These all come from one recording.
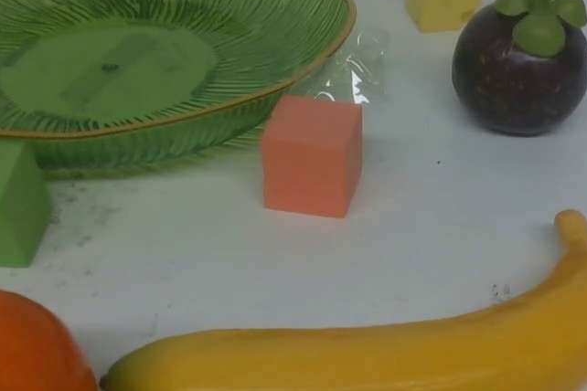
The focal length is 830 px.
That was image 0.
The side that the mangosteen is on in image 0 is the right.
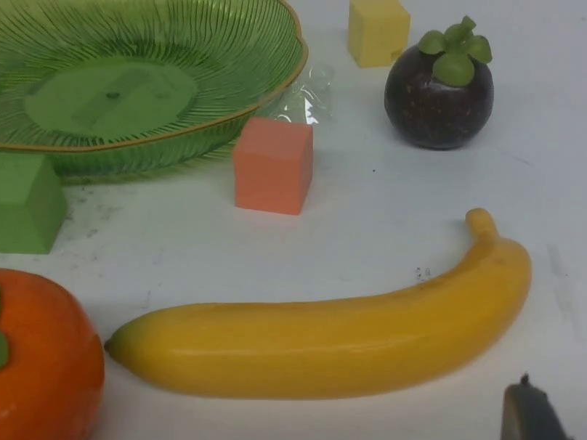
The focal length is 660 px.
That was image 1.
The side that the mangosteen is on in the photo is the right.
